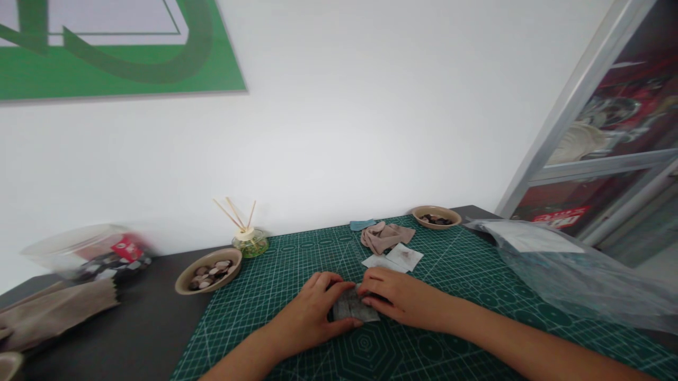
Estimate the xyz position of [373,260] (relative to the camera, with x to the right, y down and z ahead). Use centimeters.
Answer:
(8.0, 19.9, 35.4)

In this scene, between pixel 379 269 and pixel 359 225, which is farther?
pixel 359 225

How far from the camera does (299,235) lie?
18.20 inches

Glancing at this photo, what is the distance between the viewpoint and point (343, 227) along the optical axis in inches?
18.80

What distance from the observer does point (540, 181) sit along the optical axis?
54.3 centimetres

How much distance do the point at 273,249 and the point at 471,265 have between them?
434 millimetres

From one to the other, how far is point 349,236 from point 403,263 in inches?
5.93

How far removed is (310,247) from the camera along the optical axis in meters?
0.411

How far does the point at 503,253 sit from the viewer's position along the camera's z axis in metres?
0.336

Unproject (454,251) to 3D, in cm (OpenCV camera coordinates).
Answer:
(26.0, 17.7, 36.2)

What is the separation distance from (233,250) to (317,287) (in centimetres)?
21.9

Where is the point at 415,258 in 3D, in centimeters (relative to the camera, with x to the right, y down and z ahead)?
(16.9, 19.0, 35.2)

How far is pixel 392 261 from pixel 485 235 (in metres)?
0.258

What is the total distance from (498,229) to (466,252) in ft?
0.368

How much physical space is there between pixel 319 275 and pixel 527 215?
1.088m

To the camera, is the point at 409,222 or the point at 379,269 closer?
the point at 379,269

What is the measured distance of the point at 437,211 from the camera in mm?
452

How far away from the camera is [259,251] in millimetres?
396

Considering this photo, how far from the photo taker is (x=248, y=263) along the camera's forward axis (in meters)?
0.375

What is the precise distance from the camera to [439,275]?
31.1 cm
